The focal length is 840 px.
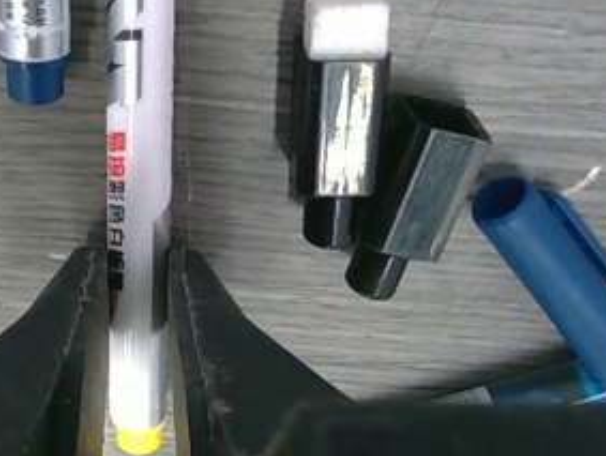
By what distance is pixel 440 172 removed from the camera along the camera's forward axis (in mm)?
132

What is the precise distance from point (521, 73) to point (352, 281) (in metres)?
0.043

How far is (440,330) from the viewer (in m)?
0.165

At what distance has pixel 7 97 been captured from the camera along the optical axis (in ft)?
0.422

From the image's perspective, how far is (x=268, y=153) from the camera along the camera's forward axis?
14.1 centimetres

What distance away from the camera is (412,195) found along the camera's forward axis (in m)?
0.133

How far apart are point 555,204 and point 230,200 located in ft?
0.177

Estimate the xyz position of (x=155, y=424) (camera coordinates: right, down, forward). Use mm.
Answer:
(-27, 36, 155)

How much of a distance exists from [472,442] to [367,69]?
0.093m

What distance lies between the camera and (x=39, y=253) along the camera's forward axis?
5.70 inches

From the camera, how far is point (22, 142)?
0.133m

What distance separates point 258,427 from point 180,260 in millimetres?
61

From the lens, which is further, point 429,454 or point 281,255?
point 281,255

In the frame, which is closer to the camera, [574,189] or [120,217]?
[120,217]

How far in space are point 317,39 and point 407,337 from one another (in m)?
0.067

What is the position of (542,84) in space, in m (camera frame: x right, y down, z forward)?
(0.037, -0.023, 0.141)

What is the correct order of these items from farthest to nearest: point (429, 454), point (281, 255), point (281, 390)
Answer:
point (281, 255) → point (281, 390) → point (429, 454)

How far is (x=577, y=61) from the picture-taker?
140 mm

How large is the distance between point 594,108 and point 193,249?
0.229 ft

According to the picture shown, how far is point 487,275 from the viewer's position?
0.525ft

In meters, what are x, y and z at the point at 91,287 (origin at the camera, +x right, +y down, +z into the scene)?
(-0.030, 0.009, 0.119)

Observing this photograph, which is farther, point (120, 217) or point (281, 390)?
point (120, 217)

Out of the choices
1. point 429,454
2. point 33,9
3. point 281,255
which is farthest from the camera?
point 281,255
